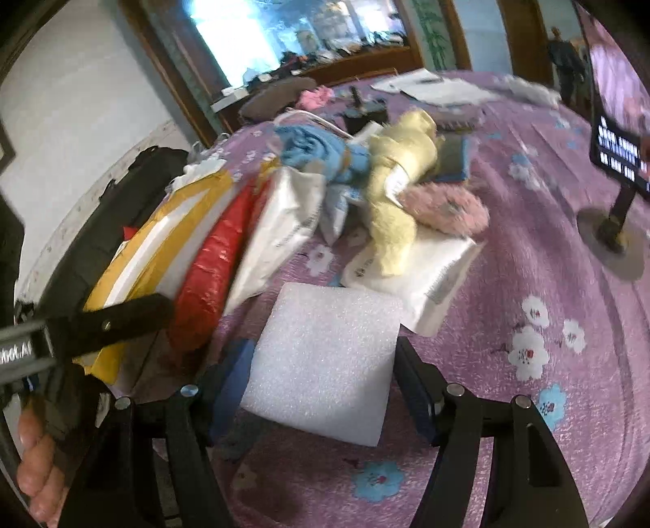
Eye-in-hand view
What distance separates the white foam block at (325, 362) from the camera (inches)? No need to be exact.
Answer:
I'd say 5 in.
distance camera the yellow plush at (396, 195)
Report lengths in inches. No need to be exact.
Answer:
6 in from the camera.
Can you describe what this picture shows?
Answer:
A gripper reaches toward a white foam piece on a purple flowered cloth, with soft items, shiny packets and a striped yellow and white item piled behind it.
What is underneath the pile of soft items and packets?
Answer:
A purple flowered cloth
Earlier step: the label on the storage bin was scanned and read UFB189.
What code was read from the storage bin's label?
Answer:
The storage bin's label read UFB189.
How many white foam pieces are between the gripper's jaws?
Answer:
There is one white foam piece between the jaws.
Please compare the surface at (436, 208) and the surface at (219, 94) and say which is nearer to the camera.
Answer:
The surface at (436, 208), it seems.
